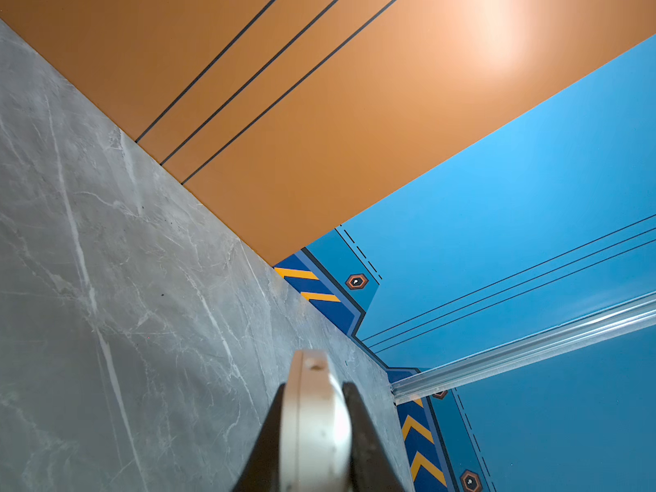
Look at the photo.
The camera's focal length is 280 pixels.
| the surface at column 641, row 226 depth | 52.1 cm |
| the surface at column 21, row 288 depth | 19.9 cm |
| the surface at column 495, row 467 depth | 65.4 cm |
